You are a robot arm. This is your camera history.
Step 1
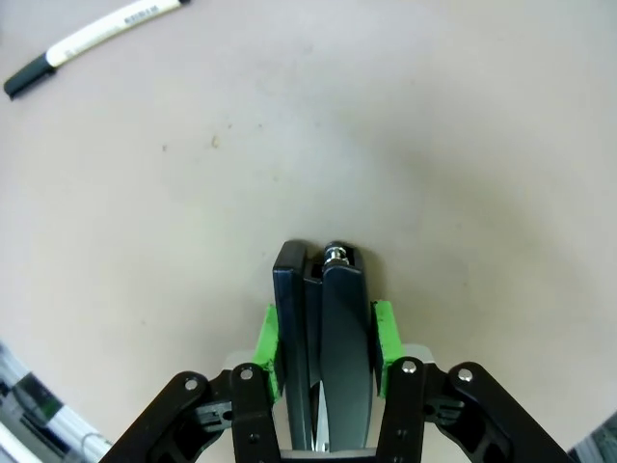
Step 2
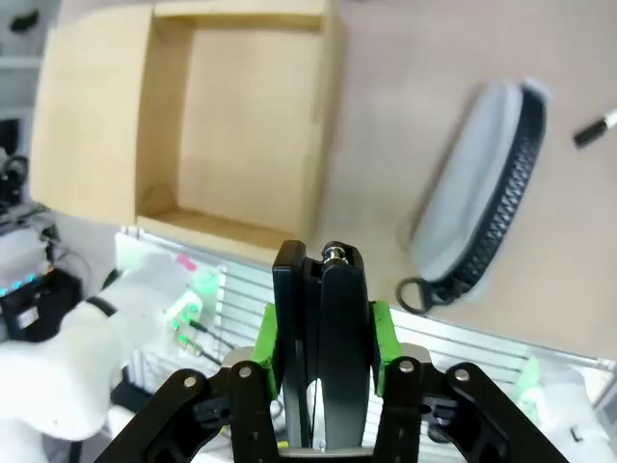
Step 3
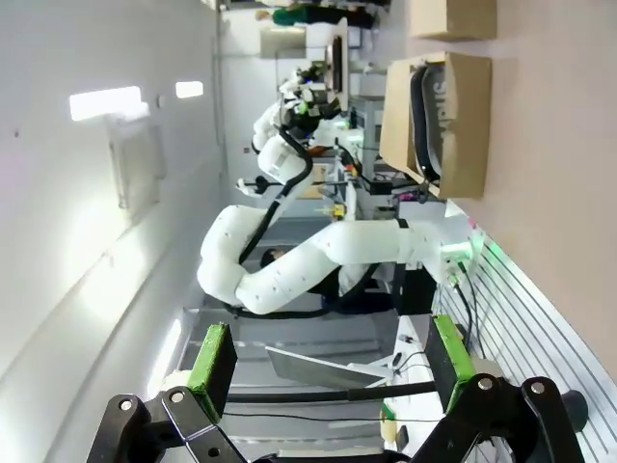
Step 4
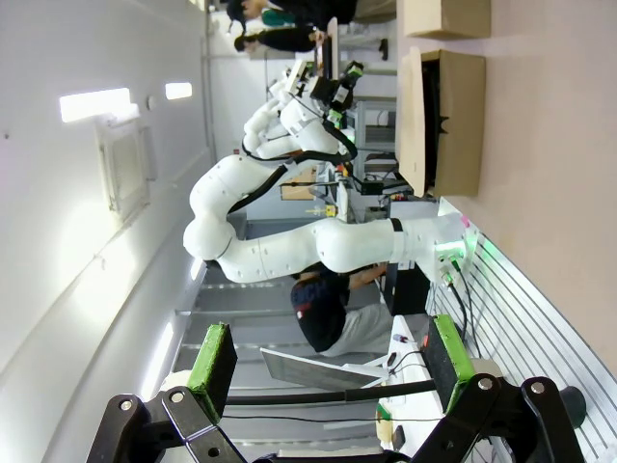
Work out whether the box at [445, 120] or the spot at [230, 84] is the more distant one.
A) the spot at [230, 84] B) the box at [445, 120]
A
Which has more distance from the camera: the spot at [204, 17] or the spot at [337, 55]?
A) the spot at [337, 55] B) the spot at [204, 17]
B
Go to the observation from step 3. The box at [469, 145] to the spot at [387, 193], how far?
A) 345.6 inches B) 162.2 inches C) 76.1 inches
C
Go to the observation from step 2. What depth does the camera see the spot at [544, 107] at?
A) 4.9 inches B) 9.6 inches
B
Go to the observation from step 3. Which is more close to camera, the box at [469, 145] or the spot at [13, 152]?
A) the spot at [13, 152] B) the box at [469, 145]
B
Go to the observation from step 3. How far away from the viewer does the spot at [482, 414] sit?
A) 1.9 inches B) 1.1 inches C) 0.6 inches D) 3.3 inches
D
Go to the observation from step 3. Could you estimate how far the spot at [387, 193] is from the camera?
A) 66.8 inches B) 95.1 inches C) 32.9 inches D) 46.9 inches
B
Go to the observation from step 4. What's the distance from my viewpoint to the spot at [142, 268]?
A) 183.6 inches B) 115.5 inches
B
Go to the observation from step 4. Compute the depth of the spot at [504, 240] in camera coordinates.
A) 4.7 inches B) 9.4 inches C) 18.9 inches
C
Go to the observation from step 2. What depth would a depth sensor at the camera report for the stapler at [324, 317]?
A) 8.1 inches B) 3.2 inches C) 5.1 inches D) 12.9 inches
C
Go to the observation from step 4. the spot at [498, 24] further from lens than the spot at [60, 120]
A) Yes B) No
B
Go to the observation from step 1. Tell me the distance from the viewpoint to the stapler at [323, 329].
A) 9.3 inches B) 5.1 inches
B
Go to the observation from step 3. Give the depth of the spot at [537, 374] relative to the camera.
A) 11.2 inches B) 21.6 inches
B
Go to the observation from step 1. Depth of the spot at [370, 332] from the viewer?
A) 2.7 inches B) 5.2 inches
B
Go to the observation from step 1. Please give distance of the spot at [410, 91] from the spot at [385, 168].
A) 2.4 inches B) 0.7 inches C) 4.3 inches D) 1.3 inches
D
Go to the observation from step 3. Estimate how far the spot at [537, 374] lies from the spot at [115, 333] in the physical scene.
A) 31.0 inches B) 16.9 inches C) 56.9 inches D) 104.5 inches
D
